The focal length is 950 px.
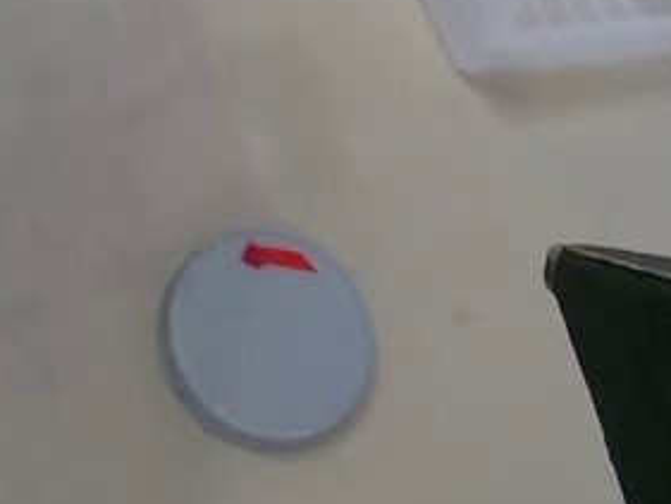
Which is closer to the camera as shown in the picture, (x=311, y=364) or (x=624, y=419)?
(x=624, y=419)

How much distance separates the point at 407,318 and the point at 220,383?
0.052m

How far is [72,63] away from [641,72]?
0.183 meters

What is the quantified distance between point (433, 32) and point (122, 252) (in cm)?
12.4

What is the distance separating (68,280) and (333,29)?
0.361ft

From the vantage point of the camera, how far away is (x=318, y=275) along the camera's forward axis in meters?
0.223

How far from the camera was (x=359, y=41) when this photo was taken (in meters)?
0.265

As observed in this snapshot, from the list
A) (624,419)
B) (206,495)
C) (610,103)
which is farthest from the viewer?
(610,103)

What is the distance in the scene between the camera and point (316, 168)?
9.44 inches

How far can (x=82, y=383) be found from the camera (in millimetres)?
190

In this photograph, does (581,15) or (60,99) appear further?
(581,15)

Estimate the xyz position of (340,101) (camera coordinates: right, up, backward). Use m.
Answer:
(0.001, 0.041, -0.253)

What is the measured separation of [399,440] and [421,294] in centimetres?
3.8

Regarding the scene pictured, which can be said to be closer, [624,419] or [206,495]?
[624,419]

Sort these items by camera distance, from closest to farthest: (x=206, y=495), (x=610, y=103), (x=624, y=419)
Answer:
(x=624, y=419), (x=206, y=495), (x=610, y=103)

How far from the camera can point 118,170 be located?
215 mm

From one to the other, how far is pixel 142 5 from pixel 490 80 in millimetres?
105

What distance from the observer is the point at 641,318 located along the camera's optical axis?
93mm

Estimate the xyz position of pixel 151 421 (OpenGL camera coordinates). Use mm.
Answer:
(-38, -35, -193)

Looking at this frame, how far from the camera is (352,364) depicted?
21.7cm

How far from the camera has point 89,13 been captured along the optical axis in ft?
0.752

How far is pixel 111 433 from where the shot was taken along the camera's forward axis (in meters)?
0.189

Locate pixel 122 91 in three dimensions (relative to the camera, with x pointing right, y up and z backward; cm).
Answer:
(-5.2, 3.9, -22.4)
